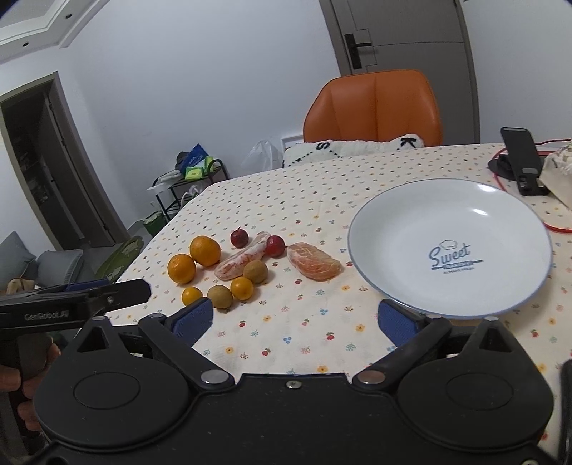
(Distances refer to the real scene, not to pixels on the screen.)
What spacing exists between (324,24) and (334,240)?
1.605 meters

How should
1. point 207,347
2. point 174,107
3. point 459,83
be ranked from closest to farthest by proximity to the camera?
1. point 207,347
2. point 459,83
3. point 174,107

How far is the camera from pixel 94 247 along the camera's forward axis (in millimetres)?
2695

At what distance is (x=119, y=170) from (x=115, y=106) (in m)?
0.679

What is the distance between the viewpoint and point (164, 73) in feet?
5.222

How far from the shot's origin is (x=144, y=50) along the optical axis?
4.845ft

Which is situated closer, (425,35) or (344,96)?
(344,96)

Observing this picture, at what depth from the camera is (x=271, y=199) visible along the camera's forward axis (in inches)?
18.41

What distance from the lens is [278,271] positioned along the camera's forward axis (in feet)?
0.986

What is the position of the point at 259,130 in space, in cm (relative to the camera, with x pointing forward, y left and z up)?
(177.3, 24.5, 74.8)

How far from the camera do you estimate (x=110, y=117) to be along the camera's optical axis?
1888 millimetres

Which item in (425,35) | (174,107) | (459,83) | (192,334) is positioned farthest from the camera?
(174,107)

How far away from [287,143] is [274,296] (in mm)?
1654

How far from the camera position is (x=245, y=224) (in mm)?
415

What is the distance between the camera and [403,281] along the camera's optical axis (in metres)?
0.230

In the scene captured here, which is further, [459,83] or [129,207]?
[129,207]

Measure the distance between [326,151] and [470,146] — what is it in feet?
1.461

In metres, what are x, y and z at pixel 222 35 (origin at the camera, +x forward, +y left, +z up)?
(1.384, 0.484, 1.359)

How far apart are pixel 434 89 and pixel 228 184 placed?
1.500 metres

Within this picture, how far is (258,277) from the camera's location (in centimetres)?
28.6

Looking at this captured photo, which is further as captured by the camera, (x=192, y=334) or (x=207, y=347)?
(x=207, y=347)

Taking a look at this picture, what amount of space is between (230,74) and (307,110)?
0.601 metres

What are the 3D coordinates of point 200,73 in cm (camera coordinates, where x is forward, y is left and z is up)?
(157.4, 67.0, 117.1)
